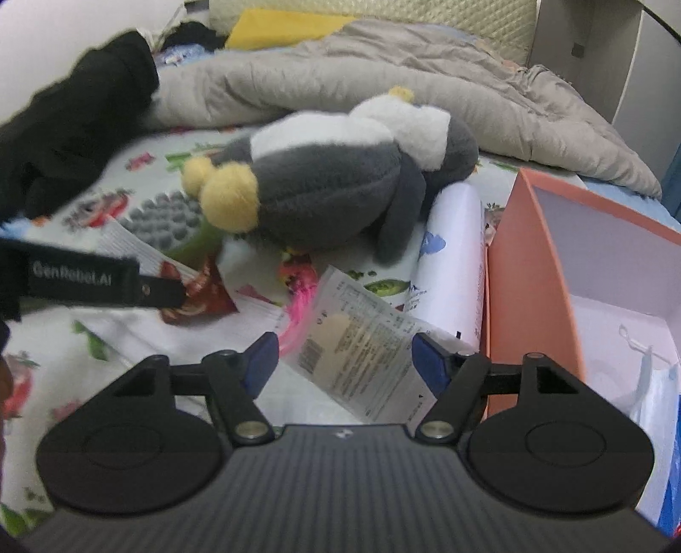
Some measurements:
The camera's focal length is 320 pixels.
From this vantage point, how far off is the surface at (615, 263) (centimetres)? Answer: 24.5
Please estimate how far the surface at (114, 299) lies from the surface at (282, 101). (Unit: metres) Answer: 0.460
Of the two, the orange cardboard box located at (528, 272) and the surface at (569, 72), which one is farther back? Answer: surface at (569, 72)
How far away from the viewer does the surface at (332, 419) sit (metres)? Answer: 0.198
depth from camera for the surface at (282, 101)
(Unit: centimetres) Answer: 47.5
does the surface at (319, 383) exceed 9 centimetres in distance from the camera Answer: yes
